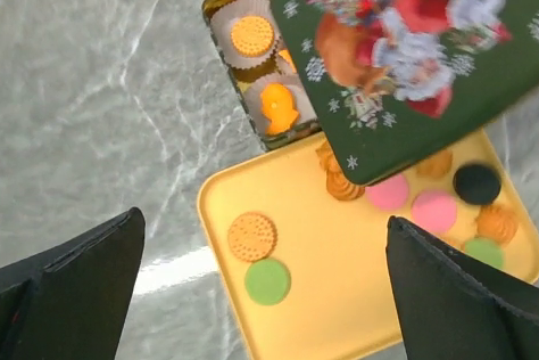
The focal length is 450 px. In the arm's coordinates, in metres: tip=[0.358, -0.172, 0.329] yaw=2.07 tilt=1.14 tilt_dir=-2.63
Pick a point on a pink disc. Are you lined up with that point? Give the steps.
Pink disc: at (388, 196)
Going straight down, the gripper lands at: (283, 269)
Offset right in the picture ≈ 0.106 m
Offset up in the picture ≈ 0.074 m
Picture right, in the arm's axes = (cos(yaw), sin(yaw)) = (cos(2.07), sin(2.07)) = (-0.479, 0.878)
Picture up, in the arm's axes = (-sin(yaw), cos(yaw)) = (-0.878, -0.479)
Move = offset right * picture right + offset up * picture up = 0.106 * (-0.479, 0.878) + 0.074 * (-0.878, -0.479) = (-0.116, 0.058) m
Target = tip + move = (0.358, -0.172) + (-0.116, 0.058) = (0.242, -0.114) m
Distance to move = sqrt((-0.116)^2 + 0.058^2) = 0.130 m
Lined up (within 0.02 m)? 0.130 >= 0.02, so no
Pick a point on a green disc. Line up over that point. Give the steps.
Green disc: at (266, 277)
Going straight down, the gripper lands at: (283, 269)
Offset right in the picture ≈ -0.016 m
Offset up in the picture ≈ -0.008 m
Picture right, in the arm's axes = (cos(yaw), sin(yaw)) = (cos(2.07), sin(2.07)) = (-0.479, 0.878)
Picture up, in the arm's axes = (-sin(yaw), cos(yaw)) = (-0.878, -0.479)
Move = offset right * picture right + offset up * picture up = -0.016 * (-0.479, 0.878) + (-0.008) * (-0.878, -0.479) = (0.015, -0.010) m
Target = tip + move = (0.358, -0.172) + (0.015, -0.010) = (0.373, -0.182) m
Distance to move = sqrt(0.015^2 + (-0.010)^2) = 0.018 m
Already lined up (within 0.02 m)? 0.018 < 0.02, so yes
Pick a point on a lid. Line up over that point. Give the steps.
Lid: at (413, 42)
Going straight down, the gripper lands at: (283, 269)
Offset right in the picture ≈ 0.079 m
Offset up in the picture ≈ 0.119 m
Picture right, in the arm's axes = (cos(yaw), sin(yaw)) = (cos(2.07), sin(2.07)) = (-0.479, 0.878)
Picture up, in the arm's axes = (-sin(yaw), cos(yaw)) = (-0.878, -0.479)
Move = offset right * picture right + offset up * picture up = 0.079 * (-0.479, 0.878) + 0.119 * (-0.878, -0.479) = (-0.142, 0.012) m
Target = tip + move = (0.358, -0.172) + (-0.142, 0.012) = (0.216, -0.160) m
Distance to move = sqrt((-0.142)^2 + 0.012^2) = 0.143 m
Already lined up (within 0.02 m)? 0.143 >= 0.02, so no
